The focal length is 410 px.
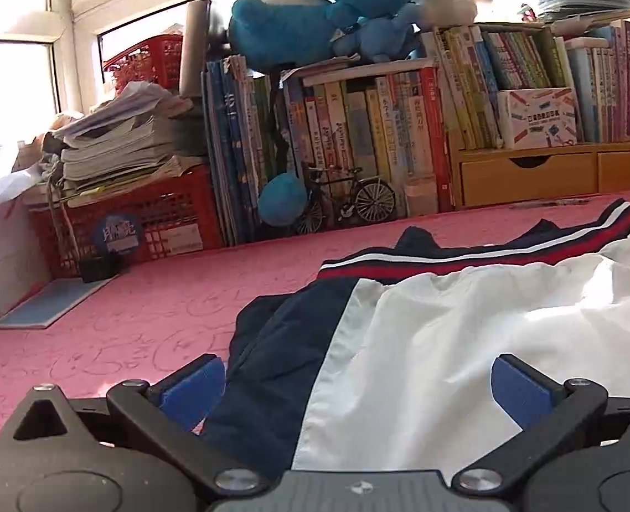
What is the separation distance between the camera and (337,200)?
0.63 metres

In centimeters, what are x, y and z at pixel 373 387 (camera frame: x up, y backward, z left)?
(-7.2, -21.6, -3.1)

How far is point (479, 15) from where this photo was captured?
0.57 meters

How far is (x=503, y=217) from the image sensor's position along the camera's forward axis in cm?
54.0

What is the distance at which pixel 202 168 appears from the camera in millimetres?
591

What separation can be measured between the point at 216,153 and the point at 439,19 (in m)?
0.41

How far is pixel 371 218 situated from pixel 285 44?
0.30m

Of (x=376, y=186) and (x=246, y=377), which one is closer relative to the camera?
(x=246, y=377)

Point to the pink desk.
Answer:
(114, 337)

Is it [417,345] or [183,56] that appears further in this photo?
[183,56]

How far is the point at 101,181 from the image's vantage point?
57.4 centimetres

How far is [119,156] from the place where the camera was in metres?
0.55

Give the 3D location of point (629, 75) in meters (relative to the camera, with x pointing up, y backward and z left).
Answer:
(0.321, -0.513, -0.534)

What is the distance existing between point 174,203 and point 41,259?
0.31 meters

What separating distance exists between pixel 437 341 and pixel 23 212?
2.397ft

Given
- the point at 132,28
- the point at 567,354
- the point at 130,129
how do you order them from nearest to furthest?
the point at 567,354, the point at 130,129, the point at 132,28

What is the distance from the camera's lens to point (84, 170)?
1.866 feet

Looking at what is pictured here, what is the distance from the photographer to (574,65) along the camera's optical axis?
54.2cm
